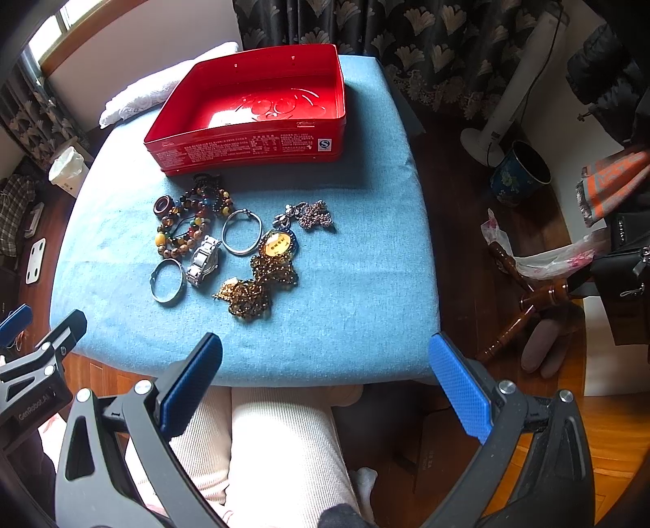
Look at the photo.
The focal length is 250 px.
(1) I'd like the distance from the camera to the surface at (x=438, y=394). Answer in millimeters.
Solution: about 664 millimeters
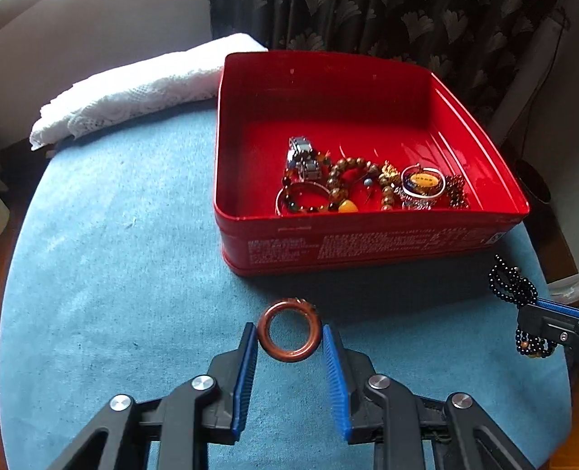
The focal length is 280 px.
(2) I'd like the distance from the camera to the surface at (x=119, y=182). Answer in millimeters.
Solution: about 237 millimeters
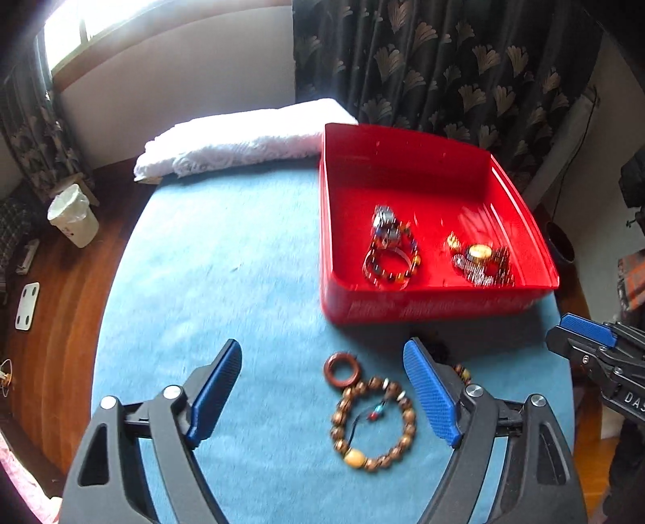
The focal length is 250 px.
(3) I'd like the distance from the camera to the surface at (x=323, y=308). Answer in millimeters.
Solution: about 212 millimeters
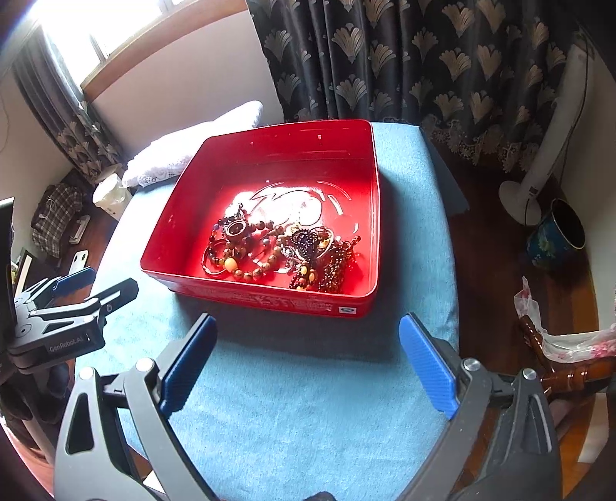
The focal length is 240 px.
(4) I'd like the distance from the camera to the surface at (x=507, y=198). Answer in millimeters.
Solution: about 799 millimeters
